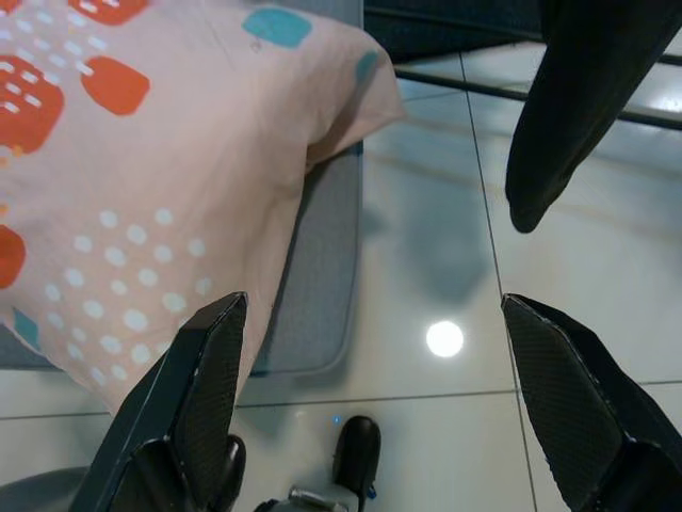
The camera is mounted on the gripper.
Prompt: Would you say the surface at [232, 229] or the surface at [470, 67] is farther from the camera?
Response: surface at [470, 67]

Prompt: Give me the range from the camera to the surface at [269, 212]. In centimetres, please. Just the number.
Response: 38.1

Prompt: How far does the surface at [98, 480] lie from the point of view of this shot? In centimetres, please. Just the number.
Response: 6.1

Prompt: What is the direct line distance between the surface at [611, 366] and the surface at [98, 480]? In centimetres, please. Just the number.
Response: 8.6

